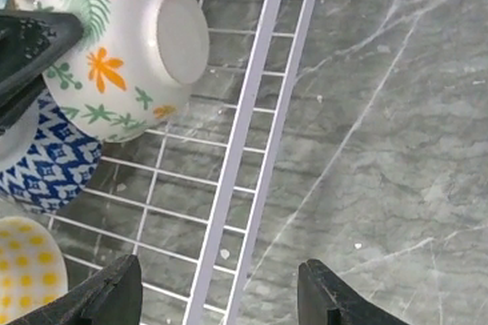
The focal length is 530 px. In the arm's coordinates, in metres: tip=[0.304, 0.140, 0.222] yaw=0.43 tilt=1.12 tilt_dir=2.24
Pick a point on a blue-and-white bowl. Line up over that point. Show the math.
Blue-and-white bowl: pixel (44, 160)
Going straight down, the gripper lands at: (377, 283)
Offset right in the image ≈ -0.209 m
Offset up in the image ≈ 0.084 m
Image right, in the arm's axes = (cos(yaw), sin(yaw)) = (cos(0.43), sin(0.43)) = (0.909, 0.417)
Image up, in the arm's axes = (-sin(yaw), cos(yaw)) = (-0.417, 0.909)
Move = offset right · image right + offset up · image up = -0.209 · (0.909, 0.417) + 0.084 · (-0.417, 0.909) = (-0.225, -0.011) m
New position = tip + move = (0.304, 0.140) + (-0.225, -0.011) = (0.079, 0.129) m
Distance to move = √((-0.225)² + (-0.011)²) = 0.225 m
Lined up before moving (within 0.02 m)? 0.225 ≥ 0.02, so no
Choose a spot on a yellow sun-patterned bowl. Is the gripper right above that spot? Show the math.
Yellow sun-patterned bowl: pixel (3, 269)
Going straight down, the gripper lands at: (377, 283)
Offset right in the image ≈ -0.234 m
Offset up in the image ≈ 0.007 m
Image right, in the arm's axes = (cos(yaw), sin(yaw)) = (cos(0.43), sin(0.43)) = (0.909, 0.417)
Image up, in the arm's axes = (-sin(yaw), cos(yaw)) = (-0.417, 0.909)
Move = offset right · image right + offset up · image up = -0.234 · (0.909, 0.417) + 0.007 · (-0.417, 0.909) = (-0.216, -0.091) m
New position = tip + move = (0.304, 0.140) + (-0.216, -0.091) = (0.088, 0.049) m
Distance to move = √((-0.216)² + (-0.091)²) = 0.234 m
Lined up (within 0.02 m)? 0.234 ≥ 0.02, so no
